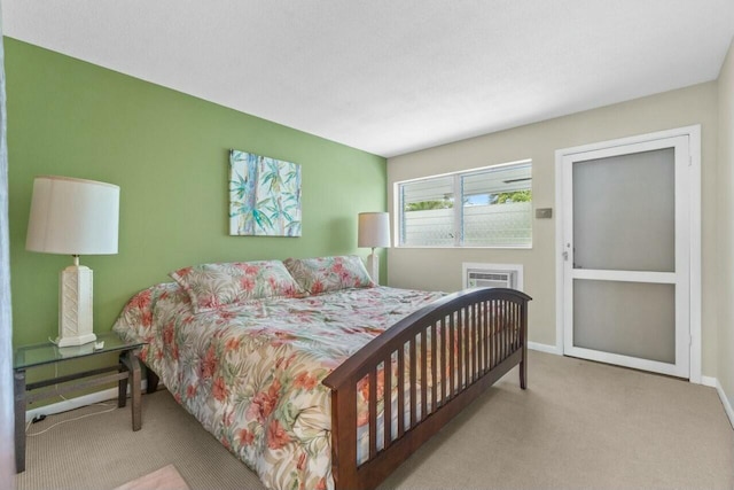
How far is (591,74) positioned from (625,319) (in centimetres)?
201

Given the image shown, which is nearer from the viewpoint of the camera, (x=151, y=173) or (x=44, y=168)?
(x=44, y=168)

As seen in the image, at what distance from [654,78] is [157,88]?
363 centimetres

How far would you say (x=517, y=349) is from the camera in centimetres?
249

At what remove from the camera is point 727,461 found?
5.53 feet

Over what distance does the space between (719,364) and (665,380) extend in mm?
348

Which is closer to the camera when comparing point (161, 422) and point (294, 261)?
point (161, 422)

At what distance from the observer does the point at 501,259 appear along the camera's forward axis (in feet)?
11.8

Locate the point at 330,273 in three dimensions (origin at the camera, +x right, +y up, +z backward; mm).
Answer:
(-326, -259, -3125)

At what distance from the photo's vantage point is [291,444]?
3.95 ft

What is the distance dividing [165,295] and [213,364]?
0.98 meters

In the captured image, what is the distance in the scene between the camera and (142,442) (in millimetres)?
1891

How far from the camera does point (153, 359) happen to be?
2.30 m

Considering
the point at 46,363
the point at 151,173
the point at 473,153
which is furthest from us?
the point at 473,153

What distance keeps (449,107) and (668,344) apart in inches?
103

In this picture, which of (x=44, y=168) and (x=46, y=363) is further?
(x=44, y=168)

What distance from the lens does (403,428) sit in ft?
4.75

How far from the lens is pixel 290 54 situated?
2.18 metres

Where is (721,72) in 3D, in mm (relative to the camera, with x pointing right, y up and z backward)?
(2409, 1168, -2352)

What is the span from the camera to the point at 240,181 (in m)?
3.04

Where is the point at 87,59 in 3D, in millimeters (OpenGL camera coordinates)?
(-1812, 1206, -2248)

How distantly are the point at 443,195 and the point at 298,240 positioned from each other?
1807 mm

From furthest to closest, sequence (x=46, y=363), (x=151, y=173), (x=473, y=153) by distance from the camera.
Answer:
1. (x=473, y=153)
2. (x=151, y=173)
3. (x=46, y=363)
